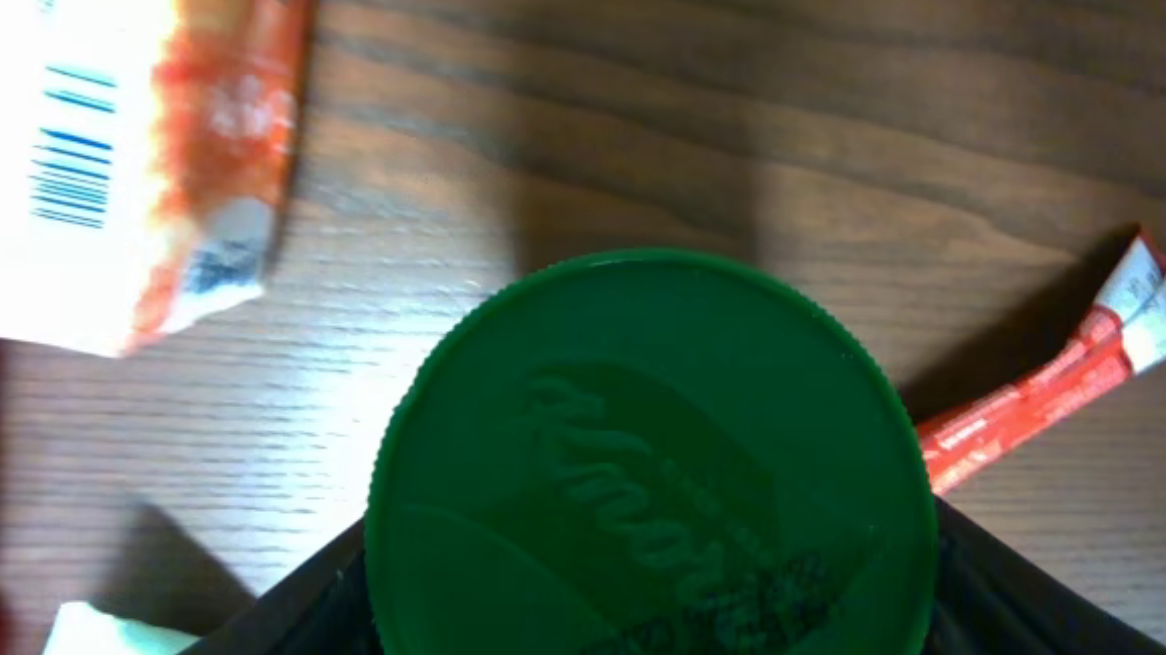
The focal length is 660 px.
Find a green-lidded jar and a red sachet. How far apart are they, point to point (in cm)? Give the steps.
Green-lidded jar: at (653, 459), depth ≈ 7.0 cm
Red sachet: at (1057, 383), depth ≈ 16.4 cm
Offset across the image ≈ 10.5 cm
Depth offset = 16.4 − 7.0 = 9.4 cm
Total distance = √(offset across the image² + depth offset²) = √(10.5² + 9.4²) = 14.1 cm
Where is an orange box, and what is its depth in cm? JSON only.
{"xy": [150, 138], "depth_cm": 9.9}
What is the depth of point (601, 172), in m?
0.158
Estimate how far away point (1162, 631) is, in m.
0.215
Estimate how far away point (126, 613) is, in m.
0.167
